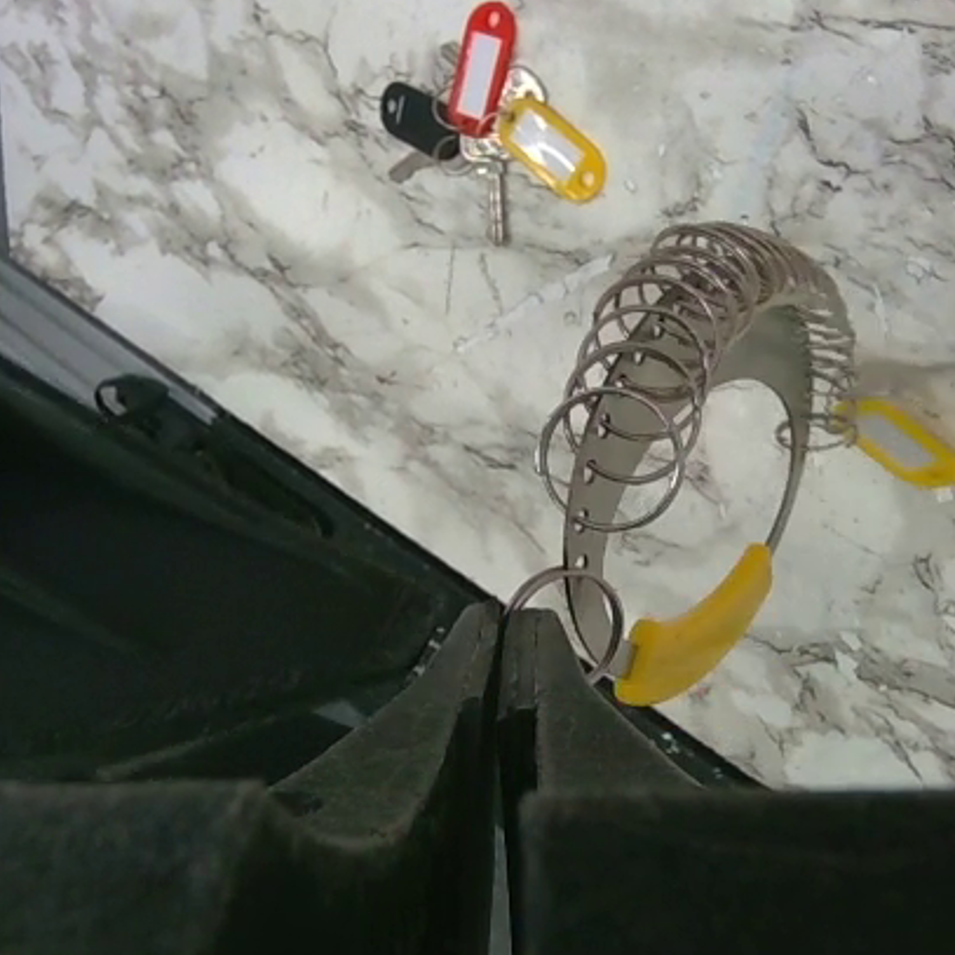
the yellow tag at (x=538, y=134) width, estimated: 2.1 cm
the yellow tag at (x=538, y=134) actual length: 5.0 cm
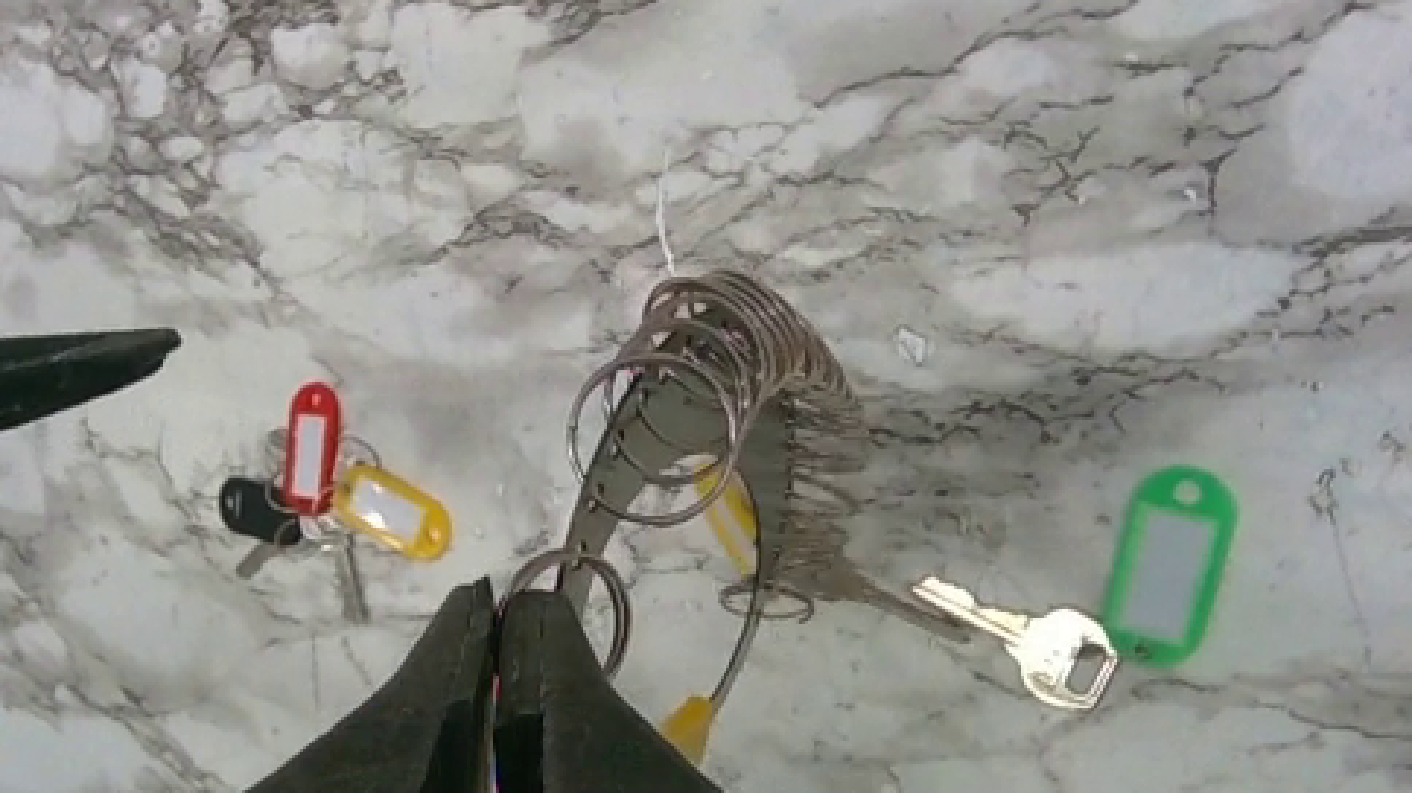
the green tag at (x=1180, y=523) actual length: 4.7 cm
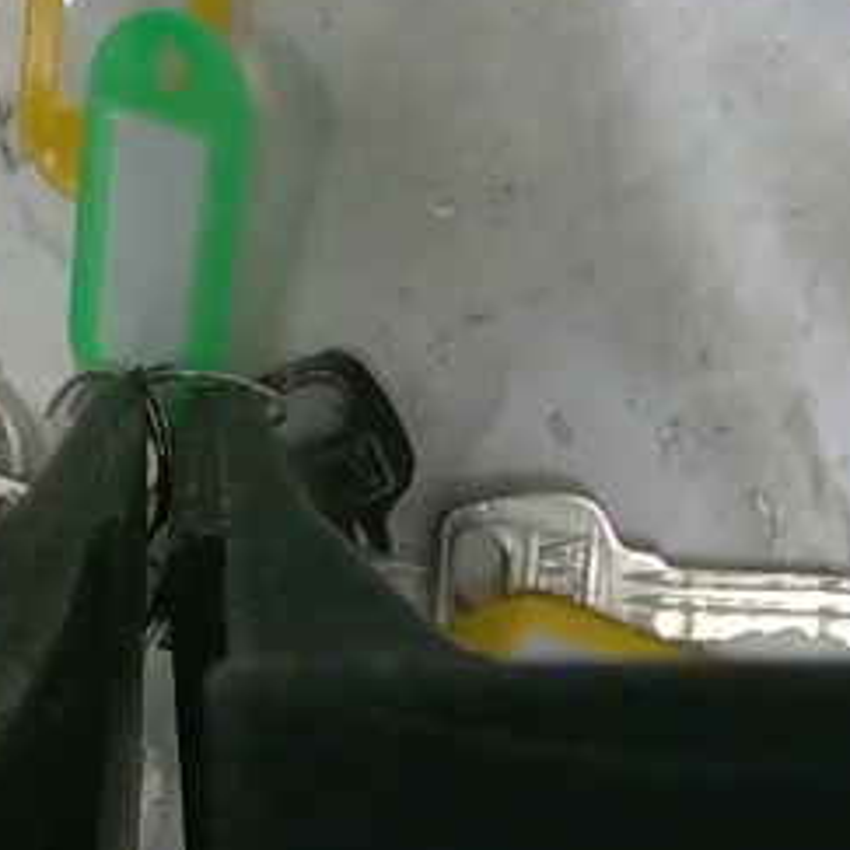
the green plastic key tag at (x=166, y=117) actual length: 3.8 cm
